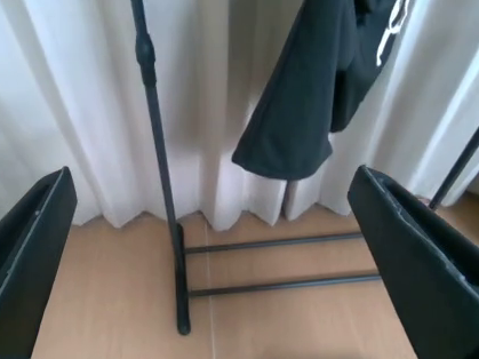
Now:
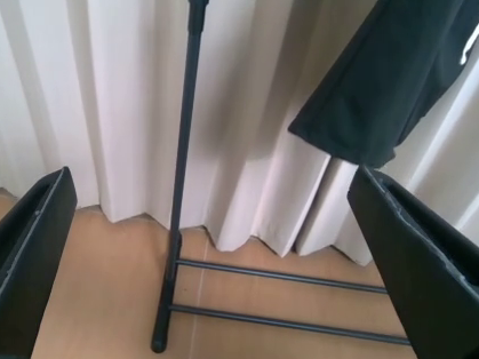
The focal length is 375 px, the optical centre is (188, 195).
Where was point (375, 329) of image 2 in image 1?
[367, 271]
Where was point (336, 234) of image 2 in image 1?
[318, 192]
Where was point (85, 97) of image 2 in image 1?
[64, 134]
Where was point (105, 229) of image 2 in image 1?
[113, 234]
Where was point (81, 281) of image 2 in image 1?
[104, 289]
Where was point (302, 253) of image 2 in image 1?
[291, 217]
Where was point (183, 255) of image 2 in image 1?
[187, 244]
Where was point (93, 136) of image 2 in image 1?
[80, 164]
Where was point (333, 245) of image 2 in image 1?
[316, 202]
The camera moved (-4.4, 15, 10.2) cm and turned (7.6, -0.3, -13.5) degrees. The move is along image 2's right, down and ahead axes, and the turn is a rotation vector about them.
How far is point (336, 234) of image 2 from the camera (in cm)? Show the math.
In image 1: (318, 192)
Lens distortion: small
Without the rotation = (318, 192) rotated by (-7.6, 0.3, 13.5) degrees = (313, 273)
Disparity in y = 273 - 234 = 39 px
Pixels from centre = 273 - 195 = 78 px
Depth = (focal length * move down - pixels from centre * move ahead) / disparity = (375 * 15 - 78 * 10.2) / 39 = (5625 - 795.6) / 39 = 4829.4 / 39 = 123.8 cm
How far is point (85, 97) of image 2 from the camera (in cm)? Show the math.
In image 1: (64, 134)
Lens distortion: small
Without the rotation = (64, 134) rotated by (-7.6, 0.3, 13.5) degrees = (80, 157)
Disparity in y = 157 - 97 = 60 px
Pixels from centre = 157 - 195 = -38 px
Depth = (focal length * move down - pixels from centre * move ahead) / disparity = (375 * 15 - (-38) * 10.2) / 60 = (5625 - (-387.6)) / 60 = 6012.6 / 60 = 100.2 cm
